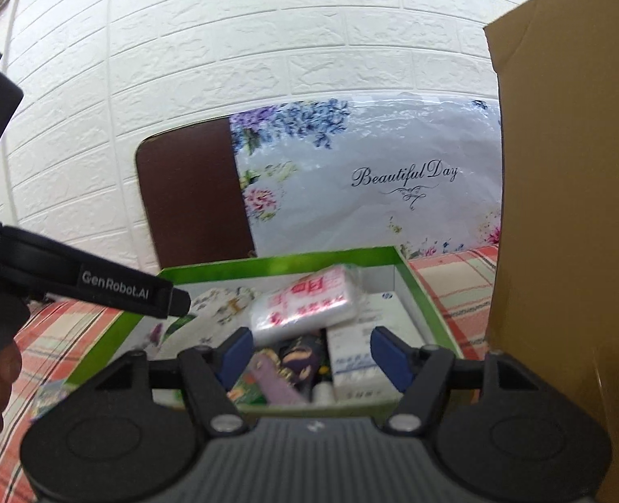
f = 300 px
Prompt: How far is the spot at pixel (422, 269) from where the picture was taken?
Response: The camera is 412 mm from the spot at pixel (422, 269).

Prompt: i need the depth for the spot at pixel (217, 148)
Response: Maybe 402 mm.

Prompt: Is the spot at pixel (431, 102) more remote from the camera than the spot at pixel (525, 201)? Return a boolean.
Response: true

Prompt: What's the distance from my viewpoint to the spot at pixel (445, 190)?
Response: 437 mm or so.

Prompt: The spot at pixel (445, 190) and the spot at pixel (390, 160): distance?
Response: The distance is about 104 mm.

